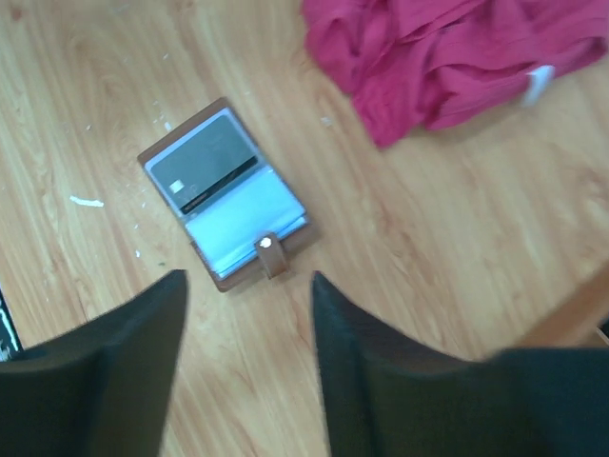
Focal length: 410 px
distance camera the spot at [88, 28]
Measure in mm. ~386 mm
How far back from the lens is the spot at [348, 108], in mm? ~395 mm
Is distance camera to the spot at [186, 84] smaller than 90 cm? yes
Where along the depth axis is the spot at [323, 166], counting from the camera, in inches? ~15.4 in
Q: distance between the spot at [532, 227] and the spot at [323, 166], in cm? ~20.0 cm
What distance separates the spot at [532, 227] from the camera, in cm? ~39.8 cm
